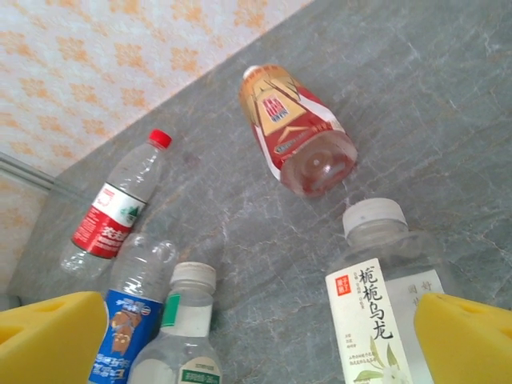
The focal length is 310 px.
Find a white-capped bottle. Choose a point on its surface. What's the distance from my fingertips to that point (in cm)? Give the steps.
Where the fingertips would meet: pixel (260, 307), depth ≈ 9.3 cm
White-capped bottle: pixel (392, 264), depth ≈ 21.5 cm
Ahead = object depth - fingertip depth = 21.5 - 9.3 = 12.2 cm
Right of the fingertips ≈ 9.2 cm
Down from the fingertips ≈ 1.7 cm
Straight-line distance = sqrt(ahead^2 + right^2 + down^2) = sqrt(12.2^2 + 9.2^2 + 1.7^2) = 15.4 cm
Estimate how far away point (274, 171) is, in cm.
25.2
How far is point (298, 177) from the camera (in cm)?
25.9
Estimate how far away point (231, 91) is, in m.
0.465
